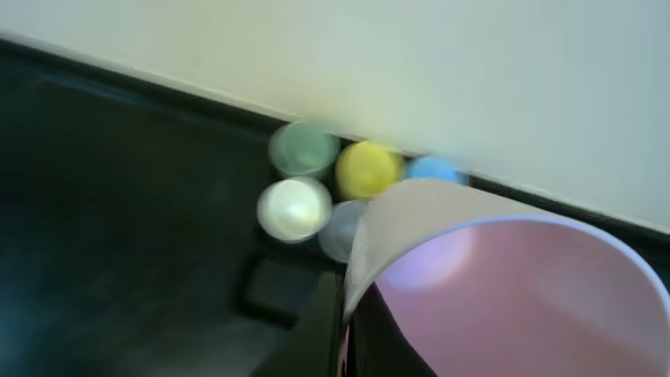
Okay, the pink cup near column 503, row 283 versus the surface at column 204, row 319: which one's closer to the camera?
the pink cup near column 503, row 283

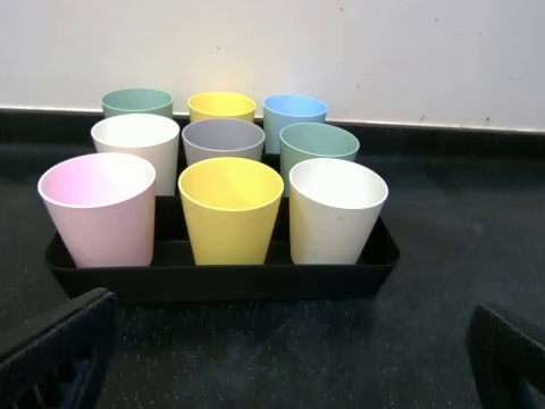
Okay, the pale wall near column 374, row 46 versus the pink cup near column 100, row 209: which one's closer to the camera?
the pink cup

